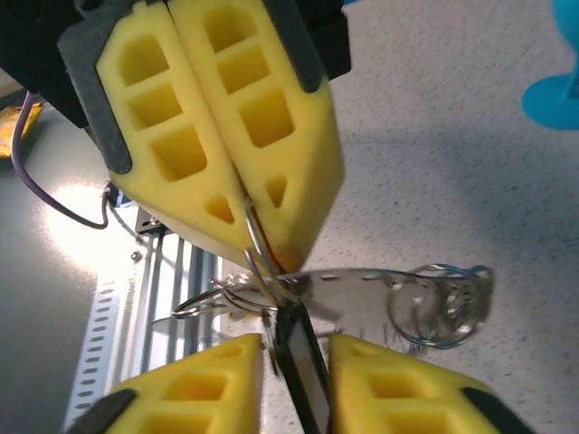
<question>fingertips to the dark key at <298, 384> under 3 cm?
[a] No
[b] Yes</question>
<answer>b</answer>
